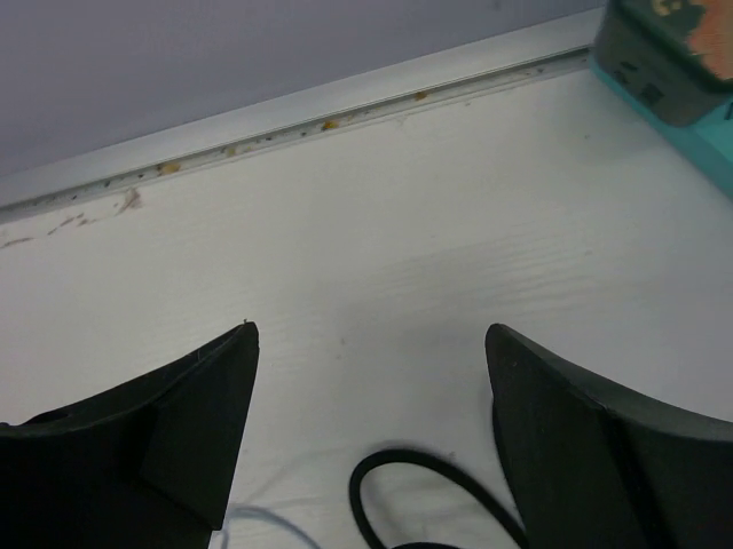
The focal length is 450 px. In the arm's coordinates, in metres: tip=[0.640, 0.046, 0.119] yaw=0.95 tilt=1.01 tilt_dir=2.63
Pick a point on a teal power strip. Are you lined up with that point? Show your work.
Teal power strip: pixel (706, 142)
Spot straight below the gripper: (403, 336)
Gap right in the picture ≈ 0.142 m
Gap up in the picture ≈ 0.087 m
Picture right, in the arm's axes = (cos(yaw), sin(yaw)) = (cos(0.95), sin(0.95)) = (0.582, 0.813)
Picture up, in the arm's axes = (-sin(yaw), cos(yaw)) = (-0.813, 0.582)
Move = gap right · picture right + gap up · picture up = 0.142 · (0.582, 0.813) + 0.087 · (-0.813, 0.582) = (0.012, 0.166) m
New position = tip + move = (0.640, 0.046) + (0.012, 0.166) = (0.652, 0.212) m
Length of the move = √(0.012² + 0.166²) = 0.166 m
Lined up (within 0.02 m)? 0.166 ≥ 0.02, so no
